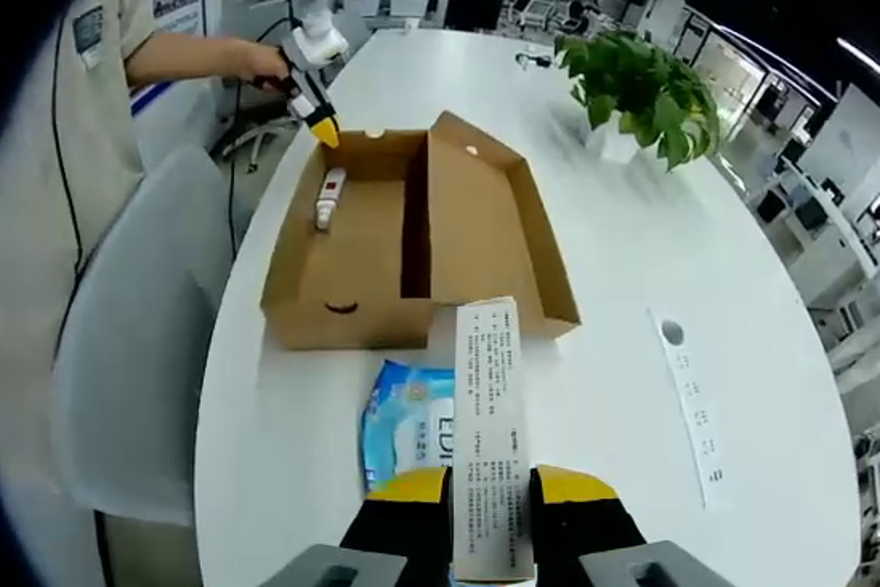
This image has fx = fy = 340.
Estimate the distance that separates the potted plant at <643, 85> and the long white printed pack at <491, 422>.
About 630 millimeters.
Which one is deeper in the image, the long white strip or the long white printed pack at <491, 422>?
The long white strip.
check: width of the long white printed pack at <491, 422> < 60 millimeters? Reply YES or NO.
YES.
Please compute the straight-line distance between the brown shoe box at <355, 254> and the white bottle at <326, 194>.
About 101 millimeters.
